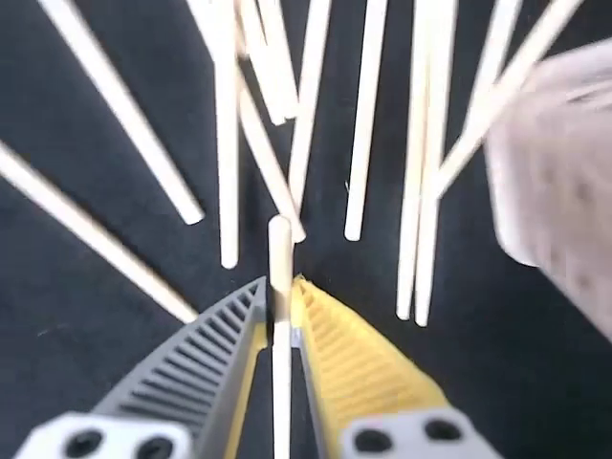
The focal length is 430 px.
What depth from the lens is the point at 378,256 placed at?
171mm

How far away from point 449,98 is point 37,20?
136mm

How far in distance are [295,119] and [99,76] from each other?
0.066m

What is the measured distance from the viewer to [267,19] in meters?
0.136

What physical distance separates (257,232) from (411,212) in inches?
2.32

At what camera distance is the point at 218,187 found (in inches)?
6.32

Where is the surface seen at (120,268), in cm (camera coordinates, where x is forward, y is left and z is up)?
(17.6, 7.1, -1.8)

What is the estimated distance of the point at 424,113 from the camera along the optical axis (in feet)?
0.484

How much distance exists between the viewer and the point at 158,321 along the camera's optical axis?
18.7 centimetres

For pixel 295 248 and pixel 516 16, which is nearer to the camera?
pixel 516 16

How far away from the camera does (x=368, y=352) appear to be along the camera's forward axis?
0.101 meters

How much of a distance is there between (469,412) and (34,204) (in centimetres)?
20.7

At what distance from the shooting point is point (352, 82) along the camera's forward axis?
14.4 cm

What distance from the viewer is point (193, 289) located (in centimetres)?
18.0

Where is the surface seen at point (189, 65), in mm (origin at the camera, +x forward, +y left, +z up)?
(143, 35, 52)

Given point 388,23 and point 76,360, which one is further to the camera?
point 76,360

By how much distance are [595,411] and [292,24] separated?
0.703ft

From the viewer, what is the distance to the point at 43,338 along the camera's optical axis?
0.194 m

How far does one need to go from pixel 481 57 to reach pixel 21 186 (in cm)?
16.9

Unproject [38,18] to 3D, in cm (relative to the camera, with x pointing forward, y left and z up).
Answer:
(13.8, 8.2, 6.5)
